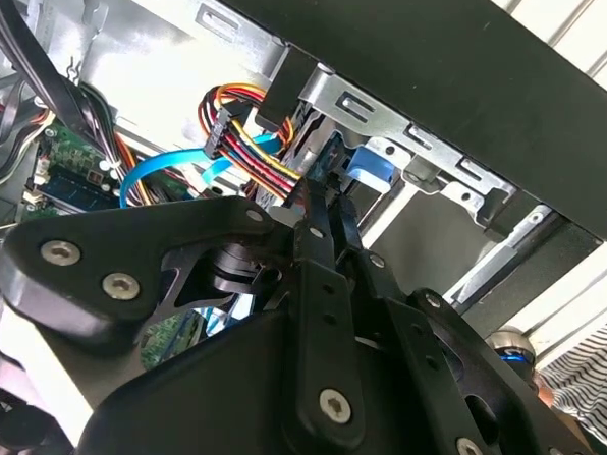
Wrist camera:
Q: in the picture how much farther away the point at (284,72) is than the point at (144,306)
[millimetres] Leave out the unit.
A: 51
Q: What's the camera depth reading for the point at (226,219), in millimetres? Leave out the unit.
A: 104
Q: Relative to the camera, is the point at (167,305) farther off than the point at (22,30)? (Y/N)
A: N
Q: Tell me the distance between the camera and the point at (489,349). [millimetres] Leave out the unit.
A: 108
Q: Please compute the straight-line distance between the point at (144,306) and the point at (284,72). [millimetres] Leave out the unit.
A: 81
